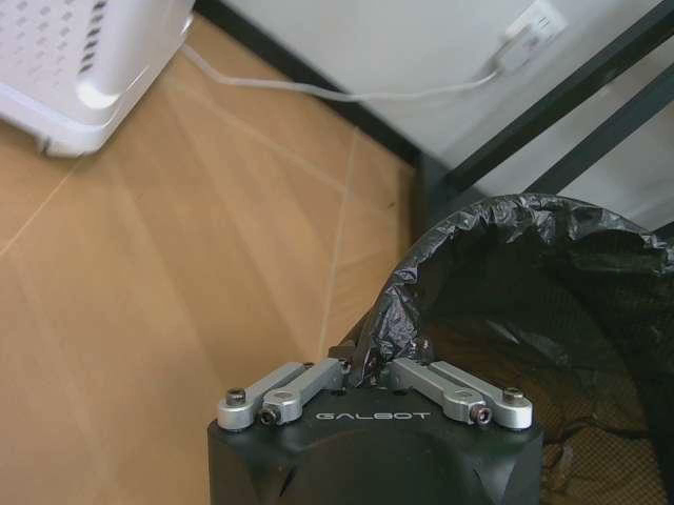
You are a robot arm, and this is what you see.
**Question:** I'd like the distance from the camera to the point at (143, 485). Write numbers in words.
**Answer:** forty-one centimetres

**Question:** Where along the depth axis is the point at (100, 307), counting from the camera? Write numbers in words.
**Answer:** forty-seven centimetres

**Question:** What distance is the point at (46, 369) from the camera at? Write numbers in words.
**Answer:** forty-one centimetres

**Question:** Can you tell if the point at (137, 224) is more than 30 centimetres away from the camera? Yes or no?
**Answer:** yes

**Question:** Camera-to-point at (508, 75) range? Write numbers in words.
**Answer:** eighty-six centimetres

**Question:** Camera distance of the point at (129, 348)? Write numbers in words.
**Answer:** forty-six centimetres

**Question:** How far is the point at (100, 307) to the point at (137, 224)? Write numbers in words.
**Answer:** thirteen centimetres

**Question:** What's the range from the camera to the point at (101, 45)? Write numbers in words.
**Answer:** thirty-eight centimetres

